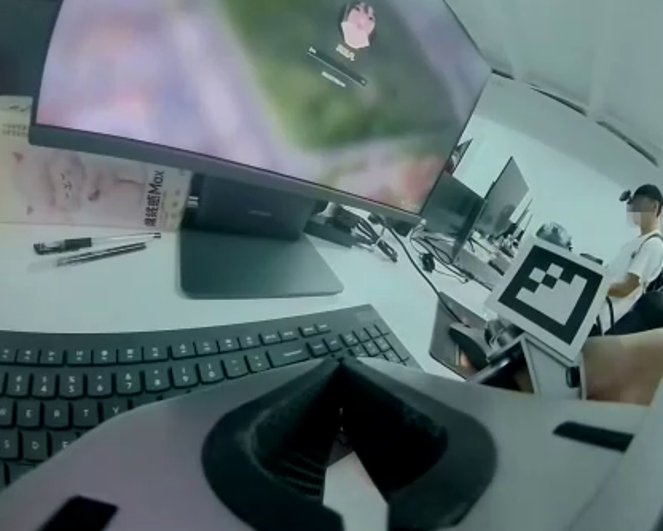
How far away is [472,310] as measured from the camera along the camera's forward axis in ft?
1.691

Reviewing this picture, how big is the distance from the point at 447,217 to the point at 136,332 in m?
1.070

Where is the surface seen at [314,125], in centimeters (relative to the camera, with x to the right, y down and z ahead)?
(-1.9, -15.2, 23.6)

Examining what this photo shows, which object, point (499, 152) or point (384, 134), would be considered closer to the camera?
point (384, 134)

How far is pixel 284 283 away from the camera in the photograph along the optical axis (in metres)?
0.305

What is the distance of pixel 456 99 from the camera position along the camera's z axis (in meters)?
0.302

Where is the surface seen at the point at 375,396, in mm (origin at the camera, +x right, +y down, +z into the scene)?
(16, 49, 85)

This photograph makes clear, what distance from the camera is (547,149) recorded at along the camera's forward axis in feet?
9.540

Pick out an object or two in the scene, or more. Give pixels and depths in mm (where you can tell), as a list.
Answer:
- curved monitor (246,48): 158 mm
- tissue box (69,184)

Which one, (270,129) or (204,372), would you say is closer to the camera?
(204,372)

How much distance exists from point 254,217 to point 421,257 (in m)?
0.478

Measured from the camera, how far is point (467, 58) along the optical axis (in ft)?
0.854

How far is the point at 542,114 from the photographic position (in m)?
2.846

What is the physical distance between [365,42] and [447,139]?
219mm

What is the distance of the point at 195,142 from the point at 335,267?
286mm

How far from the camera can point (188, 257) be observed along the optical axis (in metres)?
0.263

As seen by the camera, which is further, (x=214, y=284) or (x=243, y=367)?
(x=214, y=284)

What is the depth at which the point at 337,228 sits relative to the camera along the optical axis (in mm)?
493
